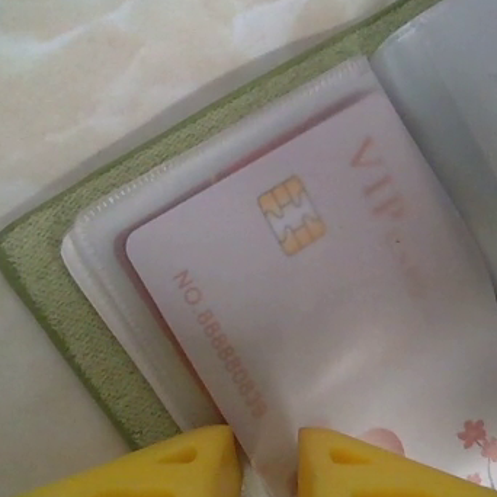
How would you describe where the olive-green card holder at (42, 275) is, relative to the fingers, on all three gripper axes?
left 3.4 cm; up 3.0 cm; forward 0.8 cm

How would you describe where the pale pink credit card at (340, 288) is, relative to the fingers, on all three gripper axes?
right 1.3 cm; up 2.2 cm; forward 1.7 cm

